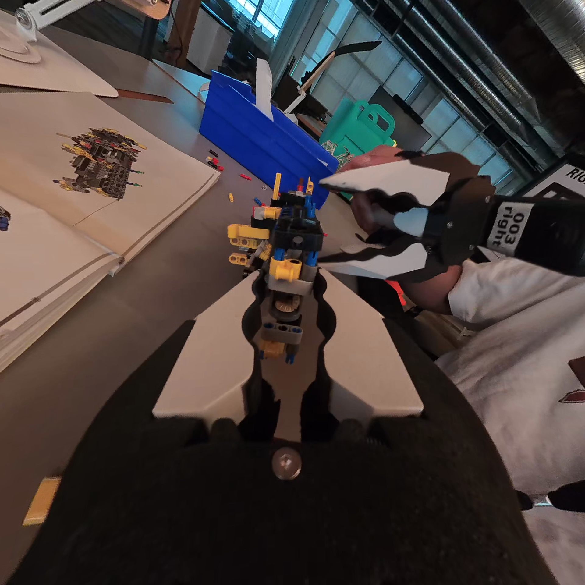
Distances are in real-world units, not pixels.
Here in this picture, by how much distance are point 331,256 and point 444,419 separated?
13.6 centimetres

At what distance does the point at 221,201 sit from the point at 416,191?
0.893ft

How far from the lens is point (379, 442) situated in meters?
0.06

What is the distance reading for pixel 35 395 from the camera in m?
0.12

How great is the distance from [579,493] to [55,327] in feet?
1.42

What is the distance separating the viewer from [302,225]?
0.12 m

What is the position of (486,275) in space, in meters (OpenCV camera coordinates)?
(0.300, -0.026, 0.380)

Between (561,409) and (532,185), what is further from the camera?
(532,185)

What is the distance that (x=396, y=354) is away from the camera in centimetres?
7.9

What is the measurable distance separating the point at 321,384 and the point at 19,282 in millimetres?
179

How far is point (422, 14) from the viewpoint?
13.924 ft

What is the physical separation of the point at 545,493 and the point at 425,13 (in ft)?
22.06

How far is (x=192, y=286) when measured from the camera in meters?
0.23

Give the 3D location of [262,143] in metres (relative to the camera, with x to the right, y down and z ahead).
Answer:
(-0.058, -0.286, 0.470)

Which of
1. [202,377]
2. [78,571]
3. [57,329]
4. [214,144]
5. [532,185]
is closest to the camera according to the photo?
[78,571]

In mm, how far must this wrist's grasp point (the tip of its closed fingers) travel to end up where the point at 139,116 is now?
423

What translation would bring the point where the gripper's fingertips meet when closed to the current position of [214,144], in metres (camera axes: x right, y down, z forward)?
(-0.157, -0.282, 0.339)

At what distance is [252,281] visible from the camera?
0.382ft

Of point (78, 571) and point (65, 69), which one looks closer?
point (78, 571)

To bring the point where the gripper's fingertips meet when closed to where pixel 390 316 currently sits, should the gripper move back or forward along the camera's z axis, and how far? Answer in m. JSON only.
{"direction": "forward", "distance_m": 0.245}

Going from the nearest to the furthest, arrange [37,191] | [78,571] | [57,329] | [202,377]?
[78,571] → [202,377] → [57,329] → [37,191]

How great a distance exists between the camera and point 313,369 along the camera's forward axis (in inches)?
9.82

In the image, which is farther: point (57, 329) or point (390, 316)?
point (390, 316)

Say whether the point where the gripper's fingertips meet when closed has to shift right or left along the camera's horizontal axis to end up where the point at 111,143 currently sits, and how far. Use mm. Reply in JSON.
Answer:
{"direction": "left", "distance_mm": 217}

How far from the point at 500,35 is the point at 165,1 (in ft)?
19.70

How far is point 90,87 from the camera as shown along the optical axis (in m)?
0.35

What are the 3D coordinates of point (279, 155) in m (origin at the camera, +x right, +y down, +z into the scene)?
(-0.026, -0.266, 0.478)
